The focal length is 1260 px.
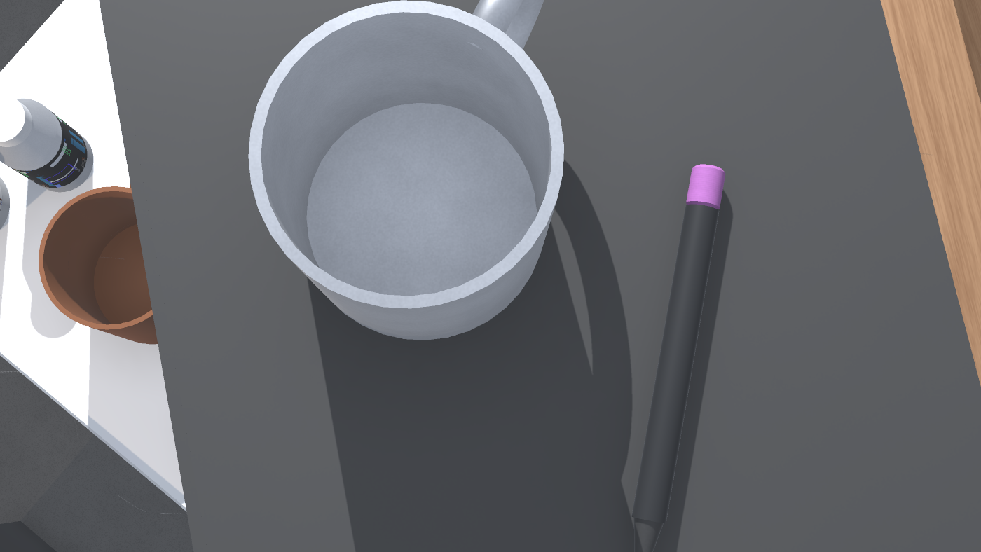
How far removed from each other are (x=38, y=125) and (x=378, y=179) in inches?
19.05

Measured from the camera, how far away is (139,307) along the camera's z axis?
0.870 m

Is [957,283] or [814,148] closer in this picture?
[814,148]

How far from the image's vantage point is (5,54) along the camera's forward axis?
1872 millimetres

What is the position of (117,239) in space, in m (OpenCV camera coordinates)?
(-0.259, -0.026, 0.876)

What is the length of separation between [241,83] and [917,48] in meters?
0.317

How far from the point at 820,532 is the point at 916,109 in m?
0.251

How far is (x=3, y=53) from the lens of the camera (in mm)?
1872

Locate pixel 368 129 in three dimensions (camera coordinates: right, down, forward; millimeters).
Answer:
(-38, -45, 388)

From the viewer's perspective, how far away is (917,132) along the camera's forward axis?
55.5cm

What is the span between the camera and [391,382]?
381 mm

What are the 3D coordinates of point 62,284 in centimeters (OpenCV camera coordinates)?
(-27.1, 0.6, 80.1)

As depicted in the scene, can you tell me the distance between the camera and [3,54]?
187.2 cm

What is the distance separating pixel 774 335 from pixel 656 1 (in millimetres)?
111

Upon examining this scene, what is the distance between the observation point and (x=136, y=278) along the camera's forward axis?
873 mm

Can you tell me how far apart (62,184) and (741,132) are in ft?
1.974

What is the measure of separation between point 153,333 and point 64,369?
0.306 feet

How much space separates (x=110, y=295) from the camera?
2.857 ft

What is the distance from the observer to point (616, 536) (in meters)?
0.376

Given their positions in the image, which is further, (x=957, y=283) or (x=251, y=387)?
(x=957, y=283)

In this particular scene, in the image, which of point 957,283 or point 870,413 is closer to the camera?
point 870,413
